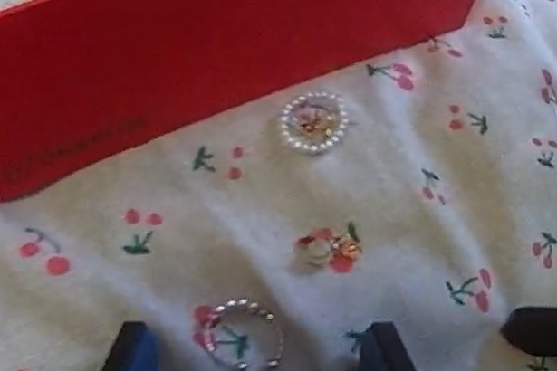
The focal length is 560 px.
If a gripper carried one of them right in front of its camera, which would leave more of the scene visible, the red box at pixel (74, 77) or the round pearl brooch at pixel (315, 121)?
The round pearl brooch
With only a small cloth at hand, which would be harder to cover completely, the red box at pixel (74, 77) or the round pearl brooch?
The red box
